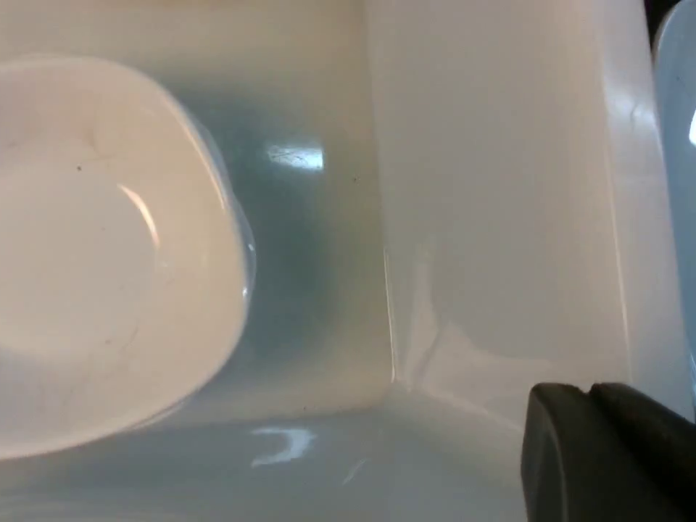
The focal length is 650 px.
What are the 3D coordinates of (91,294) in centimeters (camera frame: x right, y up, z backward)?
(-9.0, -1.2, -22.7)

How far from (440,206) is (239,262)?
0.085 m

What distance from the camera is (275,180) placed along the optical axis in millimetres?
295

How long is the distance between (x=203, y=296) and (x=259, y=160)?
9.3 centimetres

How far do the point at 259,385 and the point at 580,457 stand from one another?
20.4cm

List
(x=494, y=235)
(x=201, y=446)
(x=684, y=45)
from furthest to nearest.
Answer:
(x=684, y=45) → (x=201, y=446) → (x=494, y=235)

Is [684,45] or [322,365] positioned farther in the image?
[684,45]

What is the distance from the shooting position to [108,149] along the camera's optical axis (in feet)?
0.723

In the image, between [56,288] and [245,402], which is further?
[245,402]

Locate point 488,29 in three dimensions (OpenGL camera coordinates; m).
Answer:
(0.045, 0.075, -0.214)

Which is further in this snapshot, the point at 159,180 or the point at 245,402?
the point at 245,402

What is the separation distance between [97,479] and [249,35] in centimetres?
19.8

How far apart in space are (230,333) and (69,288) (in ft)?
0.199

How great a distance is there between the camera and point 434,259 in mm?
262

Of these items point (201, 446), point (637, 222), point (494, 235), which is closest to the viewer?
point (637, 222)

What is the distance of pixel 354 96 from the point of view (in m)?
0.309

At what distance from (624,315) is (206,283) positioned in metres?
0.129

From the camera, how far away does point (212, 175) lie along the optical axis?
0.701ft

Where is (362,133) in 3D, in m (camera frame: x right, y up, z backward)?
(0.007, 0.060, -0.308)

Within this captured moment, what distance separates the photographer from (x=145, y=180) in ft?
0.735

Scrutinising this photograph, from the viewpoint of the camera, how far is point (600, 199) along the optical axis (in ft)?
0.586

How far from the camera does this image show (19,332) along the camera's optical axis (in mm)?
219

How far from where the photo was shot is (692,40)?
1.149ft
